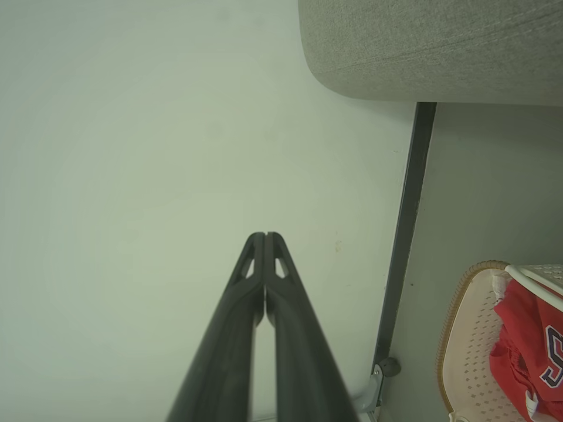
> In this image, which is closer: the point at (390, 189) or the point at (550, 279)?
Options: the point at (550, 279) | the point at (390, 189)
the point at (550, 279)
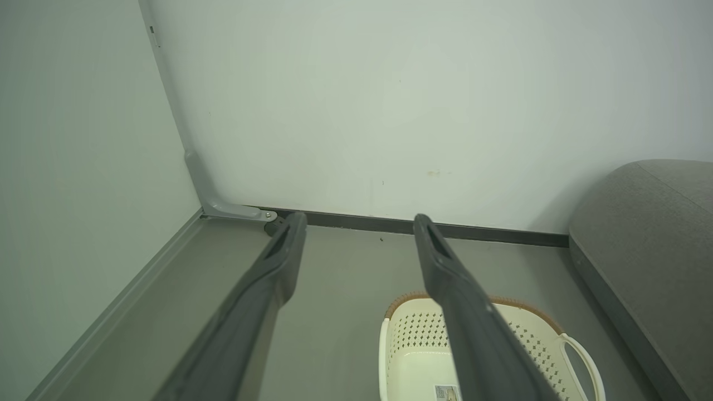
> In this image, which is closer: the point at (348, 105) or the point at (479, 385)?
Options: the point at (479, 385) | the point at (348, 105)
the point at (479, 385)
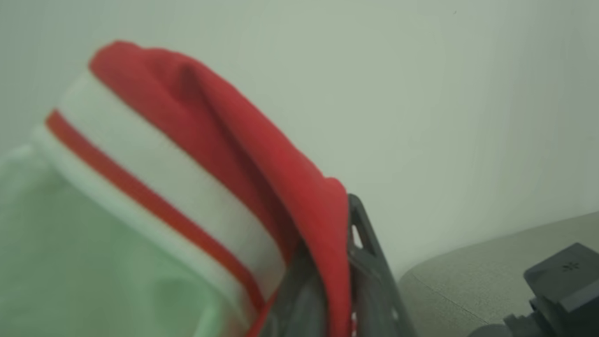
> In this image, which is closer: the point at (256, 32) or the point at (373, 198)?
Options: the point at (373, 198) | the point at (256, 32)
the point at (256, 32)
